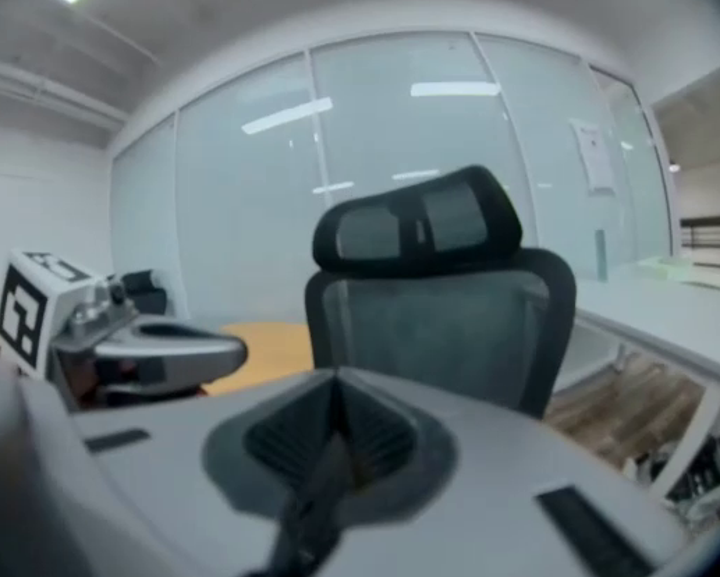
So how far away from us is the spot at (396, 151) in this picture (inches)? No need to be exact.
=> 35
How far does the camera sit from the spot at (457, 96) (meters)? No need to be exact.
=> 0.80
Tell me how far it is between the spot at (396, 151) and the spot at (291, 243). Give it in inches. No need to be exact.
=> 27
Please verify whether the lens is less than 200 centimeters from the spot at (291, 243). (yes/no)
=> yes
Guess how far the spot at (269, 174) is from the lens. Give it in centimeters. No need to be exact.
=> 93
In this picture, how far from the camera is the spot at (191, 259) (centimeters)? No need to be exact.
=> 104
